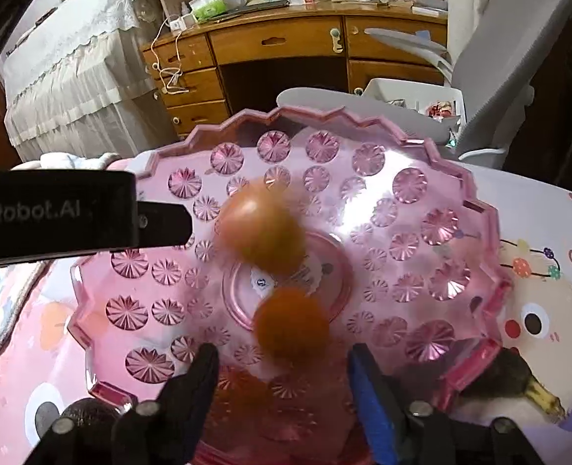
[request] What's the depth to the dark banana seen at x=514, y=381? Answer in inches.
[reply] 4.9
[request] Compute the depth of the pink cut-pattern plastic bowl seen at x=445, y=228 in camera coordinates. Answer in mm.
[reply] 179
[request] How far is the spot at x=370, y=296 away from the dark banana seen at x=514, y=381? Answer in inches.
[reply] 4.5
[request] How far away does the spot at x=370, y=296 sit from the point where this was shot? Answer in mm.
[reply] 198
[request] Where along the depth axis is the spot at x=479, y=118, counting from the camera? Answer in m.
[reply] 0.349
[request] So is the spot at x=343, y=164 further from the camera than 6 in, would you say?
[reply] yes
